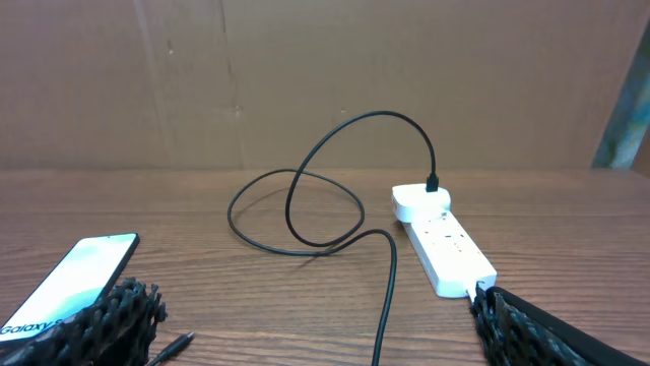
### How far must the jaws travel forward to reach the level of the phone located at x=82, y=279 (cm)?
20.7

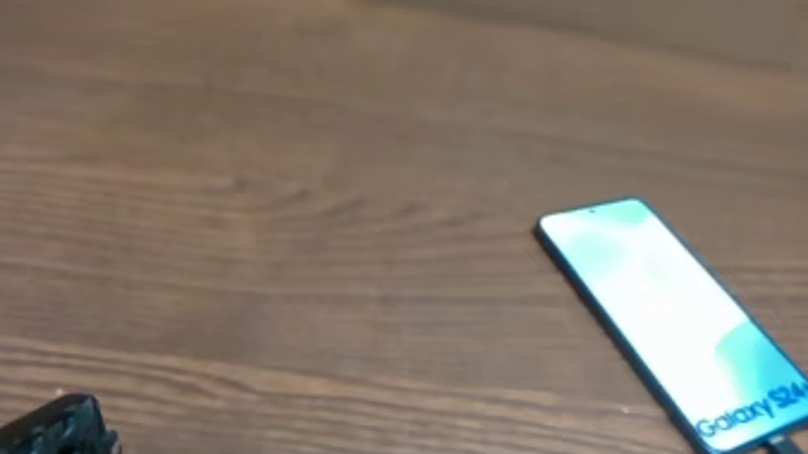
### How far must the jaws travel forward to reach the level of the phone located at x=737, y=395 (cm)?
20.1

